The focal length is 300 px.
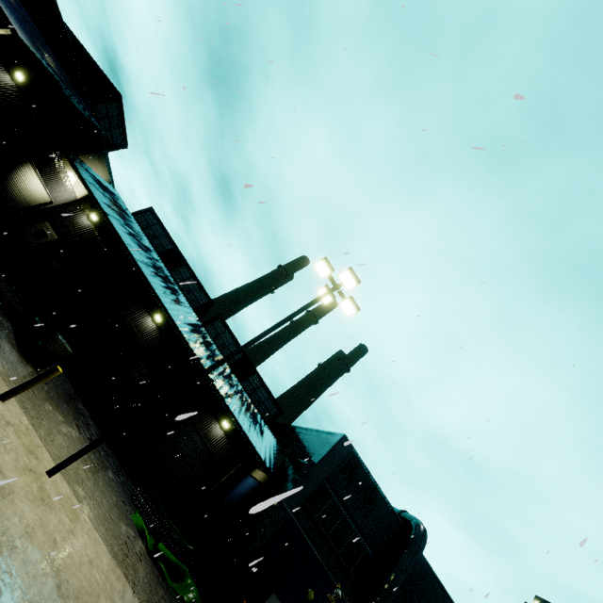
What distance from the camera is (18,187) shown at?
19.6 meters

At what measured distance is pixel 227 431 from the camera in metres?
22.7

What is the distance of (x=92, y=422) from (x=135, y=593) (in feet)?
28.8

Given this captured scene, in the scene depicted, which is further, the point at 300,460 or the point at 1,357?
the point at 300,460

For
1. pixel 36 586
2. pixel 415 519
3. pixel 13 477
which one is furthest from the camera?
pixel 415 519

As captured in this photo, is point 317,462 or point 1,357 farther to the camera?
point 317,462

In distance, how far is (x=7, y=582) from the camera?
13.3 feet

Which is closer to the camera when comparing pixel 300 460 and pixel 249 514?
pixel 249 514

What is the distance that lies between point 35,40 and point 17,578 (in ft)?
76.7

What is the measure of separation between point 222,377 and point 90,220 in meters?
15.9

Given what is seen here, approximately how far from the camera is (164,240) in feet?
92.3

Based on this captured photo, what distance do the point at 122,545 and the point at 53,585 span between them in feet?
16.7

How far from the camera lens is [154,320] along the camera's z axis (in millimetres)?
22844

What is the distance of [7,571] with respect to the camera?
4.16 meters

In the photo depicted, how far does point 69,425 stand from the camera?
10891mm

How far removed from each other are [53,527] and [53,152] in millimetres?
21348

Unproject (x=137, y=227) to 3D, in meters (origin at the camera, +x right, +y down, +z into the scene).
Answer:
(-12.84, -5.78, 23.55)

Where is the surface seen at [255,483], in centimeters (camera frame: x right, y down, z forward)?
(-303, 1210, 2002)

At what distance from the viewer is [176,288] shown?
23516mm

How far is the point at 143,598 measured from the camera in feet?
26.8

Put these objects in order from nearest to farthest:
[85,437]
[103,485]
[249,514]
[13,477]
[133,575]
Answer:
1. [13,477]
2. [133,575]
3. [103,485]
4. [85,437]
5. [249,514]

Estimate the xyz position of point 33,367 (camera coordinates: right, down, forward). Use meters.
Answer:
(-9.72, 2.41, 10.93)

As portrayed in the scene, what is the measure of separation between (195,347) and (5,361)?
995cm
